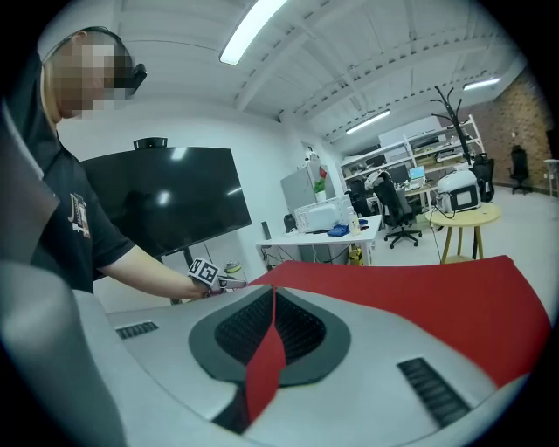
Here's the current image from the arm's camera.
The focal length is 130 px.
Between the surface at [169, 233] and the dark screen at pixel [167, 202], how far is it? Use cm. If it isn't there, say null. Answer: 20.1 centimetres
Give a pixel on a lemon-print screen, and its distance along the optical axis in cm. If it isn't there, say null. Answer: null
